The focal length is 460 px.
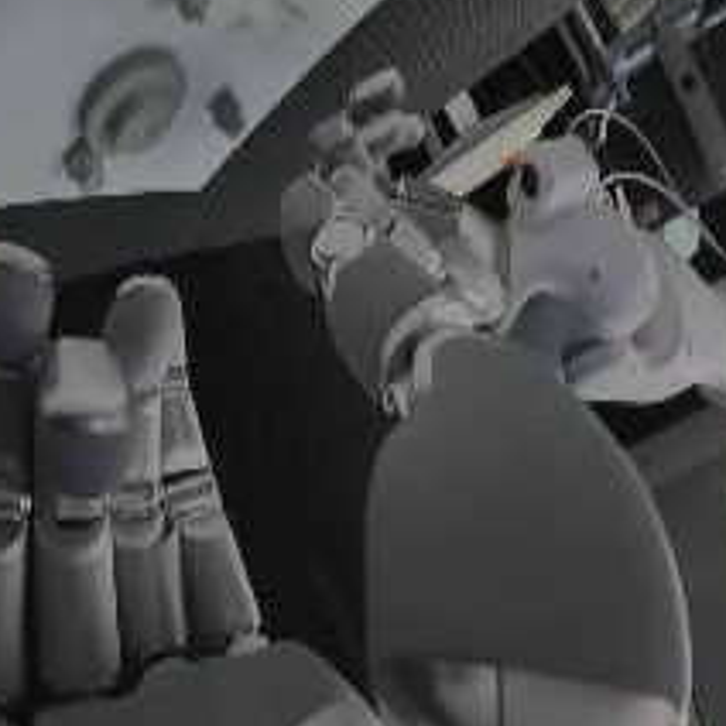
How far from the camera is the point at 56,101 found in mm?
174

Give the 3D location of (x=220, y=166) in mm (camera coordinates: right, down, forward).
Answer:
(-124, -145, 390)

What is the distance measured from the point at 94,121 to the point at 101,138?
0.044 ft

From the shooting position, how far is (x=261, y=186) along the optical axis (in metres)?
0.512

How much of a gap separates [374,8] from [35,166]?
0.810 ft

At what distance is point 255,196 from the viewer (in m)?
0.530

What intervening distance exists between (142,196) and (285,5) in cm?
17.6

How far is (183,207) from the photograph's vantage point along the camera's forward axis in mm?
413

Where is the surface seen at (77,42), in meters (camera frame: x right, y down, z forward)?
(-0.118, -0.114, 0.156)

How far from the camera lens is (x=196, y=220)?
1.537ft

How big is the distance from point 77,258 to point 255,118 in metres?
0.180

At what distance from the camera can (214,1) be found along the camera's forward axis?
195 millimetres

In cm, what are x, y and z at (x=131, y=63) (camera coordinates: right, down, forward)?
(-10.7, -11.9, 18.7)

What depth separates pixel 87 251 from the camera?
0.343 m

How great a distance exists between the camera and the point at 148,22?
177 mm

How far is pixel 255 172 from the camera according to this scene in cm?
46.0
